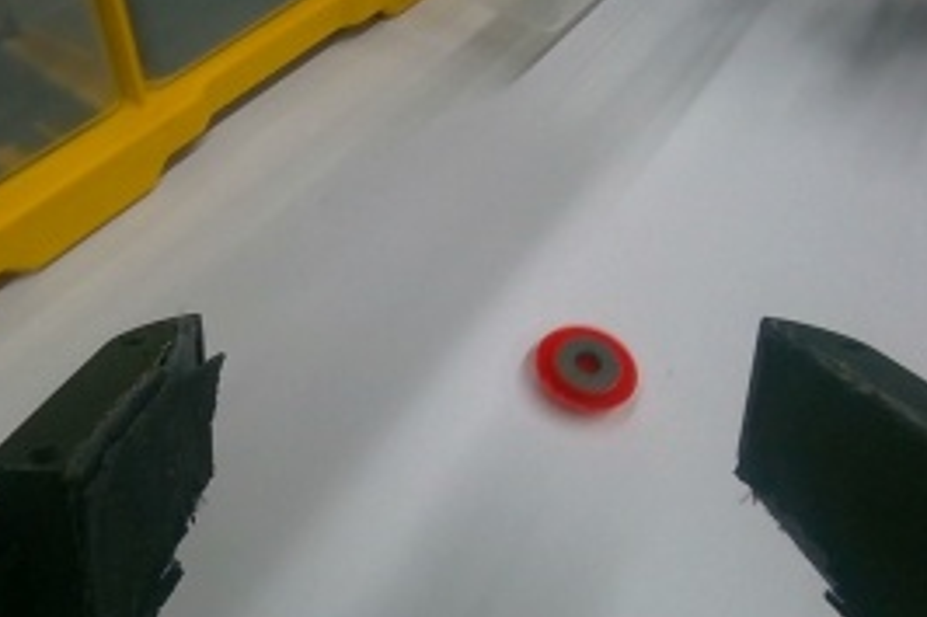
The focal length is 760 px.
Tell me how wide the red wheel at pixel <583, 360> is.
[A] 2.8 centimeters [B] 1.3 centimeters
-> A
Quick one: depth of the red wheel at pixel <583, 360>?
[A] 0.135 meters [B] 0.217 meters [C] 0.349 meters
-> B
